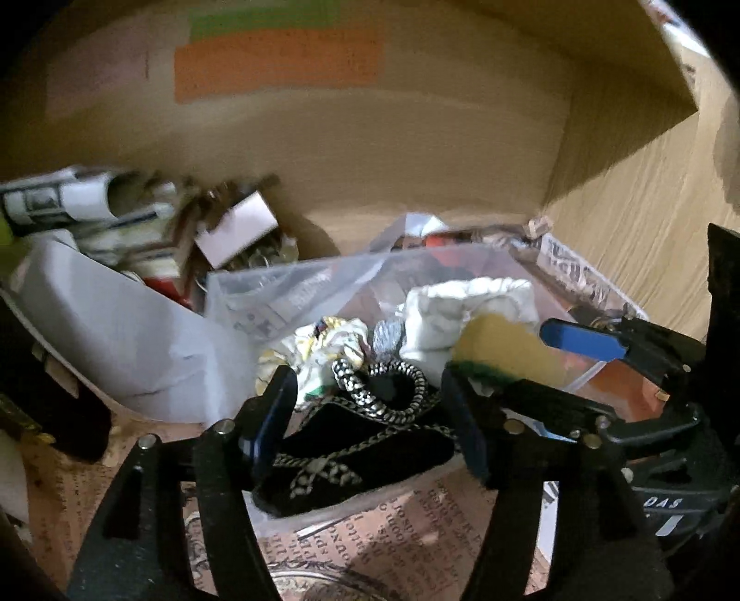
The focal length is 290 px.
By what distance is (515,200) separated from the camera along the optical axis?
1.290ft

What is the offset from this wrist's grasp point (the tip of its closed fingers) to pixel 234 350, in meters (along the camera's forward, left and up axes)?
(0.044, 0.091, 0.000)

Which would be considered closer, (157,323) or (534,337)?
(534,337)

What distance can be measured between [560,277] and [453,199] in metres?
0.199

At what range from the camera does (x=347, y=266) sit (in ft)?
0.699

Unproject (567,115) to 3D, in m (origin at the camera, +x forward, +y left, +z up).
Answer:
(0.296, -0.313, 0.292)

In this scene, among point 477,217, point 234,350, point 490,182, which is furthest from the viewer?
point 477,217

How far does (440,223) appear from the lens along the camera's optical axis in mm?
359

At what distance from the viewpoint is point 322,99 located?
8.96 inches

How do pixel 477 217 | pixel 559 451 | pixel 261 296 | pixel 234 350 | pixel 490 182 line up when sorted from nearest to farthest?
pixel 559 451 < pixel 234 350 < pixel 261 296 < pixel 490 182 < pixel 477 217

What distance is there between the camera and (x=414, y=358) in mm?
172

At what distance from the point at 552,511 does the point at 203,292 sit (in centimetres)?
35.0

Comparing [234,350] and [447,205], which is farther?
[447,205]

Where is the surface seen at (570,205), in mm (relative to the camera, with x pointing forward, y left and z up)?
(355, -321, 151)

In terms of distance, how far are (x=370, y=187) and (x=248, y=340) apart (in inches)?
8.50

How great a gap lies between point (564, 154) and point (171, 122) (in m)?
0.531

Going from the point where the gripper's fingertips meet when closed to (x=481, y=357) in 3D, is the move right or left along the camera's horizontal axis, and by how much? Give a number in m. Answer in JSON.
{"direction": "right", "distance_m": 0.050}

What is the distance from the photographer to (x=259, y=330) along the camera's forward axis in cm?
23.3

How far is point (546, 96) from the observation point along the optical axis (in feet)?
0.890

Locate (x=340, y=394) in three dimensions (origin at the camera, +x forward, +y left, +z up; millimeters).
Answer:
(139, 15, -48)

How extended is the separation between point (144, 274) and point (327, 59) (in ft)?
0.828

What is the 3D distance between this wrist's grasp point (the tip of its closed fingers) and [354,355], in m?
0.034

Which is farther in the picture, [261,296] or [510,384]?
[261,296]

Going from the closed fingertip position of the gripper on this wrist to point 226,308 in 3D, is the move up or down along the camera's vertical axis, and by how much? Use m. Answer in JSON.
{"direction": "up", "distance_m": 0.028}

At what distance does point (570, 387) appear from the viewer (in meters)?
0.140

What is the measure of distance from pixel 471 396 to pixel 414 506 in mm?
116

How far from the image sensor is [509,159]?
1.107 ft
